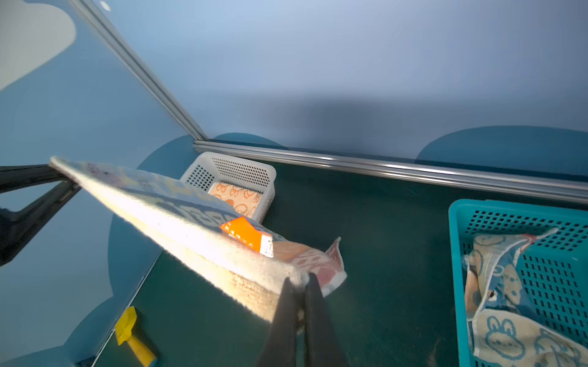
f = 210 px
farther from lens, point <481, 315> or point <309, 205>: point <309, 205>
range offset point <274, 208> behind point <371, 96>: 247 mm
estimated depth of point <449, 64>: 328 mm
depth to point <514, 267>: 409 mm
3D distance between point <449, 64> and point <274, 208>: 538 mm
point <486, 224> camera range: 427 mm
